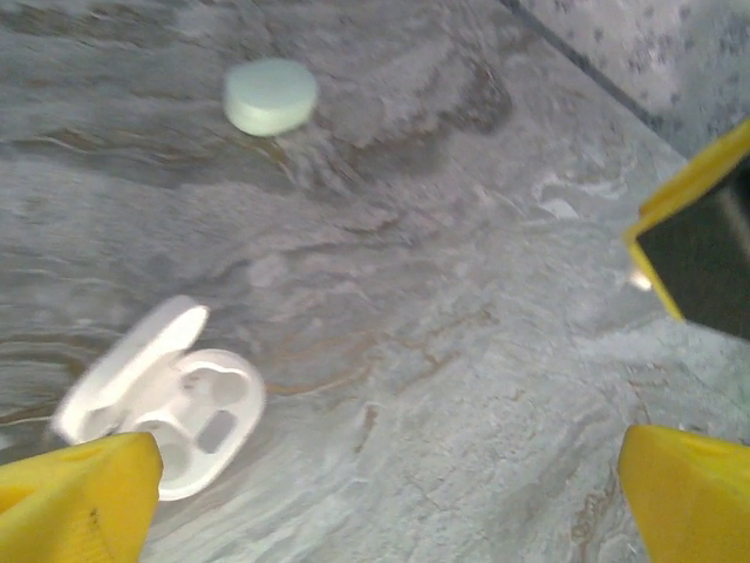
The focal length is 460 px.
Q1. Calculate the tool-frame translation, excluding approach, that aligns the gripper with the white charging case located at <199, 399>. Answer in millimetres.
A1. Go 72 millimetres to the left and 45 millimetres down.

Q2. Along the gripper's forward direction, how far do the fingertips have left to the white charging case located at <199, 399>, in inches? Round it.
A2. Around 3 inches forward.

